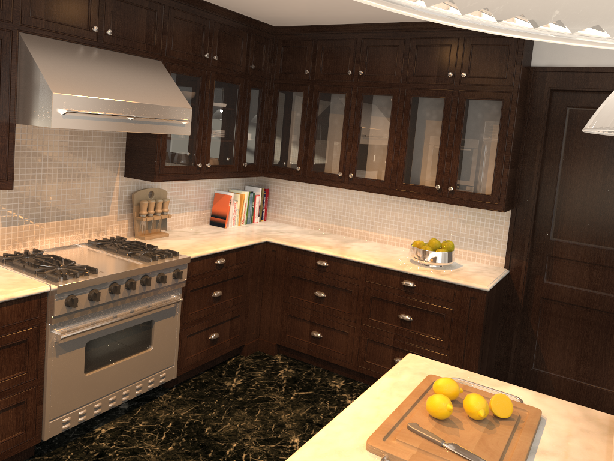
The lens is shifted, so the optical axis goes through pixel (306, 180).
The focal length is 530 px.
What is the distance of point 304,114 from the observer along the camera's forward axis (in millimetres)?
4276

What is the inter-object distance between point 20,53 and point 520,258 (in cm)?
334

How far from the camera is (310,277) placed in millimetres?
3943

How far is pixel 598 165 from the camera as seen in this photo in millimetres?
3543

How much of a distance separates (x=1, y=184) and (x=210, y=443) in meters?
1.77

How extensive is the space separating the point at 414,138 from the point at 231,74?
4.75 ft

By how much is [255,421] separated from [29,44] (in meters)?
2.44

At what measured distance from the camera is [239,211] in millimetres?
4499

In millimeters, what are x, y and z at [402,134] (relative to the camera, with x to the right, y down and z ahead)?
(694, -331, 3844)

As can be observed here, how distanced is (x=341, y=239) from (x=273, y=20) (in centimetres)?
182

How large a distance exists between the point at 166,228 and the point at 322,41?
1.87 metres

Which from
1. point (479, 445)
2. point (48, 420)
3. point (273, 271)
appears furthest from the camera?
point (273, 271)

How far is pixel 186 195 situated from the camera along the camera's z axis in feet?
13.7

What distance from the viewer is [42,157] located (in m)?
3.13

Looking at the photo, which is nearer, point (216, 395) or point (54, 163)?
point (54, 163)

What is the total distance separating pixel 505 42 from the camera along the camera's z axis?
11.3ft

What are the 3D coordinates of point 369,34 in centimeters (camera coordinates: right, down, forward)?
(47, -109, 395)

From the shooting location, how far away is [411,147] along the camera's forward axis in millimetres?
3818

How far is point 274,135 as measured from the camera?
14.6 ft

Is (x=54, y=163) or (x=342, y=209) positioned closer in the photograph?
(x=54, y=163)

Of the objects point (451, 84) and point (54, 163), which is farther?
point (451, 84)

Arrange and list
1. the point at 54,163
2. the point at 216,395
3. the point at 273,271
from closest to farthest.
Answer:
the point at 54,163, the point at 216,395, the point at 273,271

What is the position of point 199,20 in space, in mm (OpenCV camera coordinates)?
(-744, -1107, 3660)
